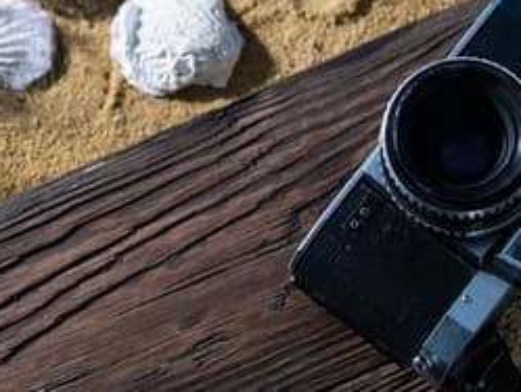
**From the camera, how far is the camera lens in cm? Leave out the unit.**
63.9

